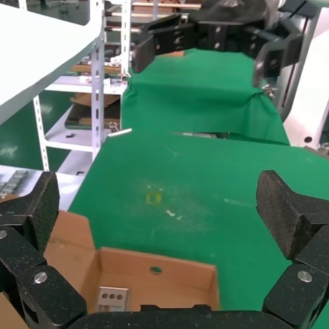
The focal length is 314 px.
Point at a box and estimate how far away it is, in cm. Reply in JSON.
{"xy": [153, 279], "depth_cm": 47.7}
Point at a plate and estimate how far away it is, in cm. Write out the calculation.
Location: (110, 299)
Edges: (97, 298), (129, 302)
Apparent size = √((129 − 97)² + (302 − 298)²) = 32 px
Real size ≈ 4.5 cm
Depth = focal length × real size / apparent size = 314 × 4.5 / 32 = 44.2 cm
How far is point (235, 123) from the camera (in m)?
1.33
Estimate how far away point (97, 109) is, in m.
0.80
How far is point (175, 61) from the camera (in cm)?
147.7
